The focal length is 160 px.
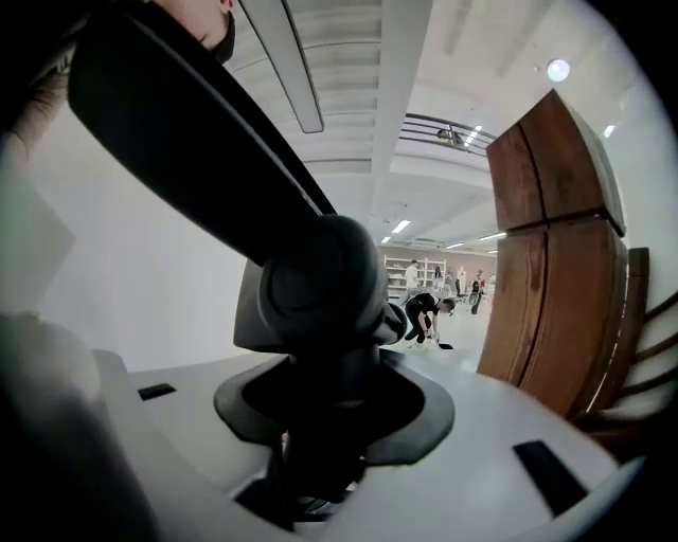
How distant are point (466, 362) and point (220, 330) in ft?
8.573

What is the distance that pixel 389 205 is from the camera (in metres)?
3.377

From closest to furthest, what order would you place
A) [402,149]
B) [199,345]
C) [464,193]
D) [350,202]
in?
1. [199,345]
2. [402,149]
3. [464,193]
4. [350,202]

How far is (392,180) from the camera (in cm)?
210.4

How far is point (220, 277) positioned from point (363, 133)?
6.696ft

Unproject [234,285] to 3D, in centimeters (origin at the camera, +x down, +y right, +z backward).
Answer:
(13.1, -88.2, -119.4)

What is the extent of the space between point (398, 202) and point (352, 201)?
103.4 centimetres

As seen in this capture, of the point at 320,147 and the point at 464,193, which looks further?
the point at 464,193

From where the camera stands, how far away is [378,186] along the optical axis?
2415 millimetres

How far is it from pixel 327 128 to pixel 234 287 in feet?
6.214

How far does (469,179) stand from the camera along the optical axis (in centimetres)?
170.5

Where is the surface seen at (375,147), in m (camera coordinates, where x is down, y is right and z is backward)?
(-1.460, 0.428, -1.604)

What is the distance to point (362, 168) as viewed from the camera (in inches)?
79.30

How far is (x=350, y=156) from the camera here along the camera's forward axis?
192.5 centimetres

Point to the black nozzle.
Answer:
(319, 281)

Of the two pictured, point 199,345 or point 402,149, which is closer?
point 199,345

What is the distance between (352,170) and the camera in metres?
2.038

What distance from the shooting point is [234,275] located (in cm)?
118.9
